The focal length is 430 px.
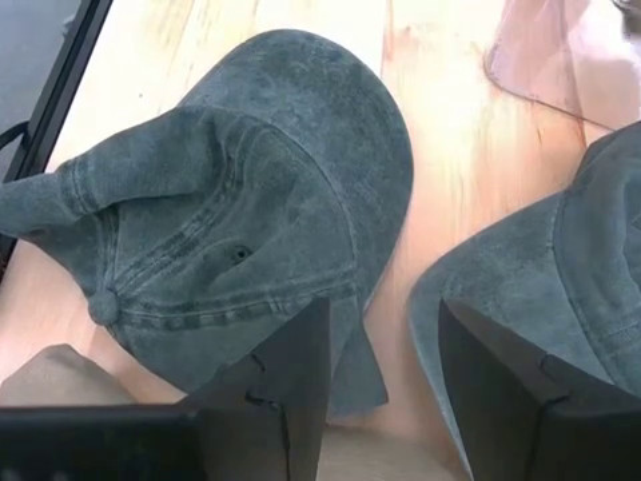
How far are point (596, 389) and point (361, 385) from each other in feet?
0.46

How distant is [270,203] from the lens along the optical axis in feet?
0.70

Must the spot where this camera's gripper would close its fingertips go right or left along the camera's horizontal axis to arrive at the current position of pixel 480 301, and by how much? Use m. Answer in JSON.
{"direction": "right", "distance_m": 0.060}

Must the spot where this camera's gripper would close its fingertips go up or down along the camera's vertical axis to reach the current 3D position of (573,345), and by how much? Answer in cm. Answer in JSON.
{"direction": "down", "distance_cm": 2.8}

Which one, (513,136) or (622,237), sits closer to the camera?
(622,237)

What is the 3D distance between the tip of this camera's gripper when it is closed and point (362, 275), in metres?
0.11

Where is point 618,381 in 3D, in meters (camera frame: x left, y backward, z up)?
(-0.129, -0.176, -0.061)

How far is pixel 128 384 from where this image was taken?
0.23 metres

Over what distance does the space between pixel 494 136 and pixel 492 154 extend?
0.046 ft

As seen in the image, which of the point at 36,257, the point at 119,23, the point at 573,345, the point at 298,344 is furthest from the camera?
the point at 119,23

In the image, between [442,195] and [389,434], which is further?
[442,195]

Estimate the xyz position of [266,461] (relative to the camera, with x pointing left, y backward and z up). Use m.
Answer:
(0.006, -0.048, -0.024)

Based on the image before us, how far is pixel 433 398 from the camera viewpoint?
0.22 meters

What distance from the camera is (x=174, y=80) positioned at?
0.972 feet

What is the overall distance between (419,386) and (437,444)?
0.094 feet

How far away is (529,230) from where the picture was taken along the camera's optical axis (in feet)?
0.71

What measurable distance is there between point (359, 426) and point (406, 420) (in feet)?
0.08

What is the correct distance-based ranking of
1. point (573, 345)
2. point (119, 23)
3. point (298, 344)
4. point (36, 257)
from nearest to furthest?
point (298, 344) → point (573, 345) → point (36, 257) → point (119, 23)

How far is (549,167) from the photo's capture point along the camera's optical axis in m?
0.27

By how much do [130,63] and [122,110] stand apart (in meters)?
0.04

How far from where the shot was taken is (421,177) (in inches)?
10.57

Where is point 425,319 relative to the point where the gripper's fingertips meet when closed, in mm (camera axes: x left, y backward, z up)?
(-33, -101, -20)

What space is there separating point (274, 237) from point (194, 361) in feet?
0.24

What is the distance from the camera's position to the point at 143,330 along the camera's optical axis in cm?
21.5

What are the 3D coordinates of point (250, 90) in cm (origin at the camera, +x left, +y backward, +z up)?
(3.4, -21.6, 7.4)

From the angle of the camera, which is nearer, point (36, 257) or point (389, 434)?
point (389, 434)

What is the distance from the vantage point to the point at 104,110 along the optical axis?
0.29 m
